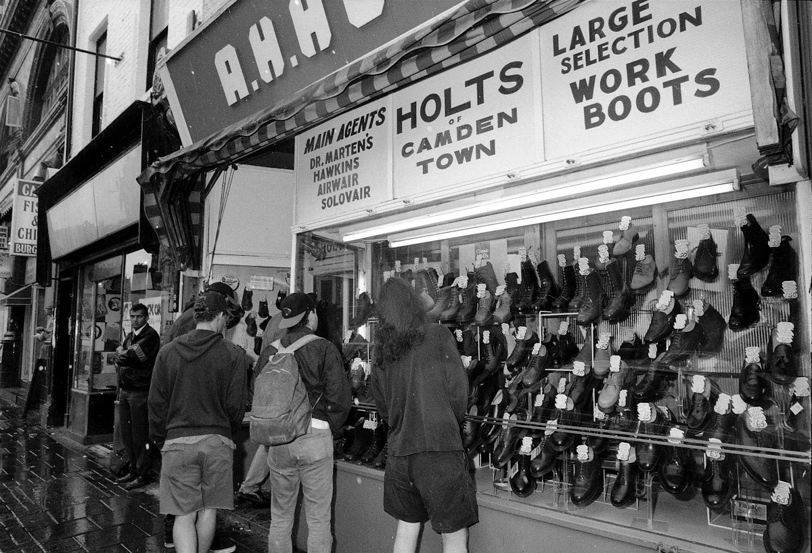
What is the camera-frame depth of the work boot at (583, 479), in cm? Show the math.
Edge pixels: (588, 444), (579, 506)
True size parallel to the image plane ≈ 34.4 cm
Size in the image = √((588 - 579)² + (506 - 444)²) = 63 px
Focal length ≈ 560 px
Depth = focal length · true size / size in the image = 560 · 34.4 / 63 = 305.8 cm
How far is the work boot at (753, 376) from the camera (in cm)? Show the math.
Edge pixels: (753, 346), (753, 405)
True size parallel to the image plane ≈ 28.1 cm
Size in the image = 405 - 346 = 59 px
Depth = focal length · true size / size in the image = 560 · 28.1 / 59 = 266.7 cm
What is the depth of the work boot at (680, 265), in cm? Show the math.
Edge pixels: (686, 240), (677, 297)
True size parallel to the image plane ≈ 32.4 cm
Size in the image = √((686 - 677)² + (297 - 240)²) = 58 px
Depth = focal length · true size / size in the image = 560 · 32.4 / 58 = 312.8 cm
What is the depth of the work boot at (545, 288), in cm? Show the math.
Edge pixels: (546, 260), (542, 310)
True size parallel to the image plane ≈ 32.4 cm
Size in the image = √((546 - 542)² + (310 - 260)²) = 50 px
Depth = focal length · true size / size in the image = 560 · 32.4 / 50 = 362.9 cm
